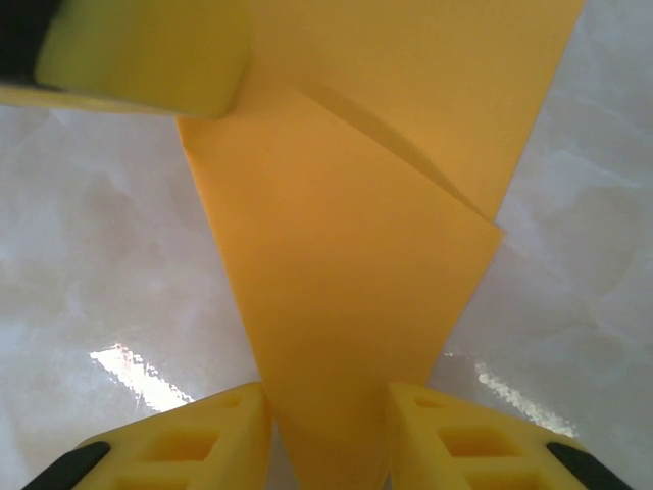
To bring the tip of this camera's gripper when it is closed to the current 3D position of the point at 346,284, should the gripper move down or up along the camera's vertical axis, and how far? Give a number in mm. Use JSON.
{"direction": "up", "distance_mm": 27}

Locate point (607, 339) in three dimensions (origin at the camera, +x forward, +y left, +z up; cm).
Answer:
(9.5, -6.7, -2.2)

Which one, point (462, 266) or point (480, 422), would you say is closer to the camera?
point (480, 422)

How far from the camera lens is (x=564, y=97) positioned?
0.100 meters

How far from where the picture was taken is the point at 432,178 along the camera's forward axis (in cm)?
10.1

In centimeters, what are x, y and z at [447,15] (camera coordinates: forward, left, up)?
(10.4, -3.2, 6.1)

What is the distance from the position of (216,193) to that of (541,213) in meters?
0.083

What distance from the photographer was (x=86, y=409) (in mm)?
107

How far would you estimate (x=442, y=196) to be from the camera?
10.0cm

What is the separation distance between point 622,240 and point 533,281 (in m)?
0.024

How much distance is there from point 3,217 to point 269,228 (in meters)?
0.079

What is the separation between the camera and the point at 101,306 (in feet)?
0.356

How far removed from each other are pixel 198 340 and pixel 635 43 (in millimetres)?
134

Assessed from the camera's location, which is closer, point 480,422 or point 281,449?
point 480,422

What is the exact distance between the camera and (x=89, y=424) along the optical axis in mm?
107

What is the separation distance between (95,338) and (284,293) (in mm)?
54

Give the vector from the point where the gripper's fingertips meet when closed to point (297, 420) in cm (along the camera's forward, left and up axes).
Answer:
(0.6, 0.8, -0.7)

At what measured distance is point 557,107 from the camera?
0.100 meters

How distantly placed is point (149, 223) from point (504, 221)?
93 mm

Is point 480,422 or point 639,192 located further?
point 639,192

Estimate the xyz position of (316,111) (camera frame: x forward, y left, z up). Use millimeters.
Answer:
(105, 3, 36)

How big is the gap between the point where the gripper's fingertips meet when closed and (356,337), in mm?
16

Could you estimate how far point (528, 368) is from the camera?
0.096 meters

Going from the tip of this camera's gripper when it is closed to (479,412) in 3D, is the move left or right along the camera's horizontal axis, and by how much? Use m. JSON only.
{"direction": "right", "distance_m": 0.027}

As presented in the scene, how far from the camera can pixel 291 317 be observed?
101 millimetres
